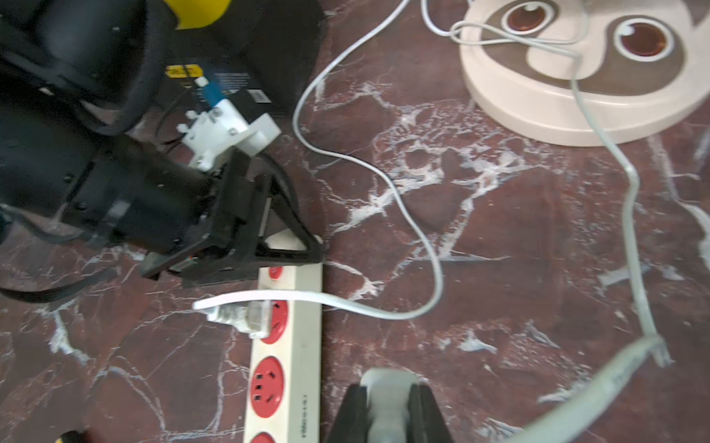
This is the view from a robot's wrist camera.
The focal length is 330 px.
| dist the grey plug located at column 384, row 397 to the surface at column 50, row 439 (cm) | 41 |
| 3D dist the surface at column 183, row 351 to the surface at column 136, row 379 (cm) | 5 |
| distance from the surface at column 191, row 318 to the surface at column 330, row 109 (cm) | 24 |
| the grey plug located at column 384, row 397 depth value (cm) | 9 |
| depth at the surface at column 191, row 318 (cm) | 33 |
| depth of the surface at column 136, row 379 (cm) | 33 |
